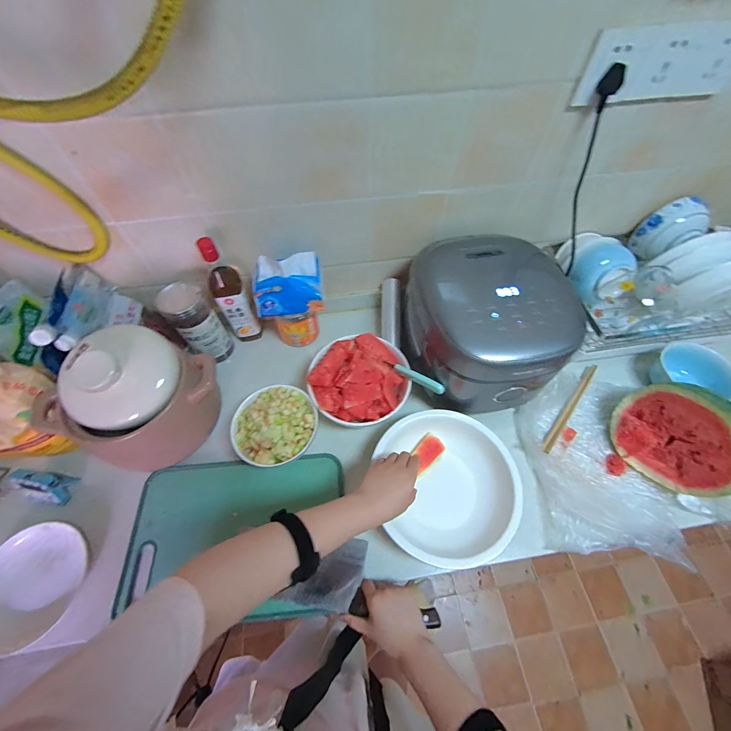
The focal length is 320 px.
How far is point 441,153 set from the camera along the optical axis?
53.6 cm

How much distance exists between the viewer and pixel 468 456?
0.62 metres

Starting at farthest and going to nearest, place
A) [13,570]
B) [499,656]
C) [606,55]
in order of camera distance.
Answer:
[499,656] → [13,570] → [606,55]

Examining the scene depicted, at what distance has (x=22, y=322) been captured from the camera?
60.8 cm

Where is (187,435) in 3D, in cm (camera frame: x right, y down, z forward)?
(-32.0, 12.6, 56.9)

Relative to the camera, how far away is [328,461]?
60.2cm

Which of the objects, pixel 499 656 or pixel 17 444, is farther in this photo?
pixel 499 656

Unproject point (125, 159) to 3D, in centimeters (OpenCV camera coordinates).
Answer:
(-35.4, -30.3, 46.7)

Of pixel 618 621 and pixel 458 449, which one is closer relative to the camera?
pixel 458 449

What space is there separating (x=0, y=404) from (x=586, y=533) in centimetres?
96.8

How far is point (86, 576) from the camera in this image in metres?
0.53

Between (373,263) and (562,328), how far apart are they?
0.40 m

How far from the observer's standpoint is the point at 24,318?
609 mm

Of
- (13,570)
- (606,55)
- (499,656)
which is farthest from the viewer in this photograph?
(499,656)

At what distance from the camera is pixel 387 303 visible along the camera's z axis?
28.54 inches

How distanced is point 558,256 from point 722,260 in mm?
266

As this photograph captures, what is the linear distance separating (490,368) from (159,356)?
542mm

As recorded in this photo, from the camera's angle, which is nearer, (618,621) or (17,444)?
(17,444)

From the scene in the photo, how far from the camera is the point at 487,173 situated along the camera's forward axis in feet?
1.87

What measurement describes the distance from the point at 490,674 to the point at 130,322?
141.9 cm

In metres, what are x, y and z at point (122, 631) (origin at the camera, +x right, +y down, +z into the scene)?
(-0.168, 0.184, 0.219)

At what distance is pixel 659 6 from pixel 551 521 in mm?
744

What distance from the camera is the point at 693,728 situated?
908mm
